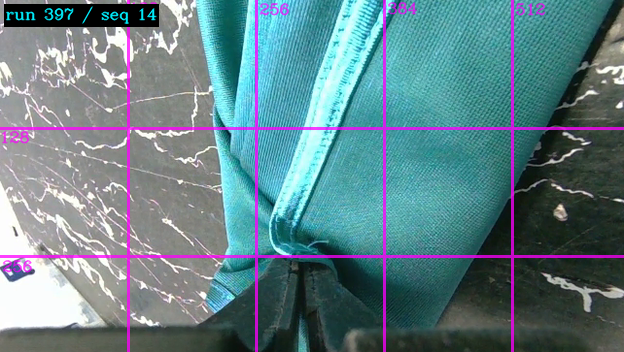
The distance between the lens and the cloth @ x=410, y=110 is ten centimetres.
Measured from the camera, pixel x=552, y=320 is ten centimetres away.
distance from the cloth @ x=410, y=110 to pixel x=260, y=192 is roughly six centimetres
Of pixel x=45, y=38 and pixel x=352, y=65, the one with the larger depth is pixel x=45, y=38.
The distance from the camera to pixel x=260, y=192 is thirteen centimetres.
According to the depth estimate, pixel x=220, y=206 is nineteen centimetres from the camera.
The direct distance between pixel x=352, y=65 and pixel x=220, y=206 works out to eleven centimetres.
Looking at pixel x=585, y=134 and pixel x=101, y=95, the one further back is pixel x=101, y=95.
